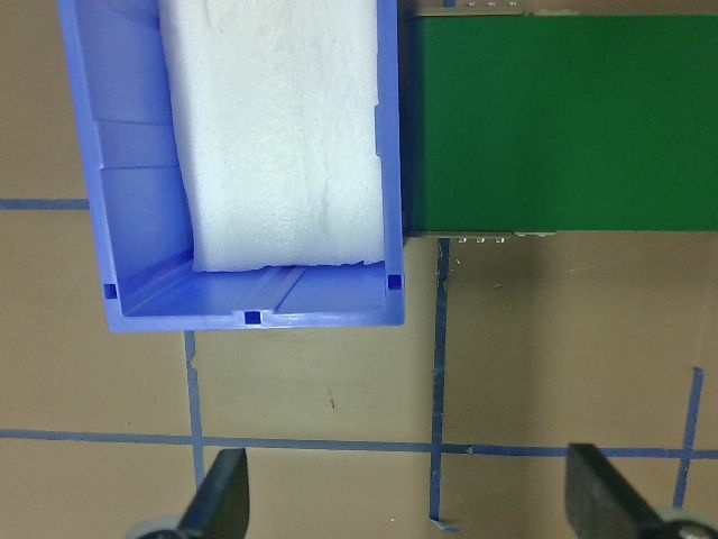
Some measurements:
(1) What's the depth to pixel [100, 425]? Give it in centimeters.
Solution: Measured from the camera, pixel [100, 425] is 52.3 centimeters away.
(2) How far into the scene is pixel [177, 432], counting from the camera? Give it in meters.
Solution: Pixel [177, 432] sits 0.520 meters from the camera.
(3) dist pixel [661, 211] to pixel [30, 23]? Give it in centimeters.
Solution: The distance from pixel [661, 211] to pixel [30, 23] is 53.0 centimeters.
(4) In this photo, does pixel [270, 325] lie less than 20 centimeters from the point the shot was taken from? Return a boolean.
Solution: false
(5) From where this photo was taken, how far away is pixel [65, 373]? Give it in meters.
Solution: The distance from the camera to pixel [65, 373] is 0.512 meters.
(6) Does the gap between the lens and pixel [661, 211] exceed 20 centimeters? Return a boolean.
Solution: true
